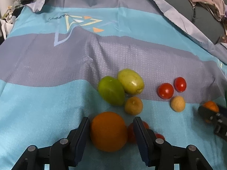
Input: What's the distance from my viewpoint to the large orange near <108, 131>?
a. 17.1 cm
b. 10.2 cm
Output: b.
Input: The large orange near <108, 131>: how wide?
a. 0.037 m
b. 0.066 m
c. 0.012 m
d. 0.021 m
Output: a.
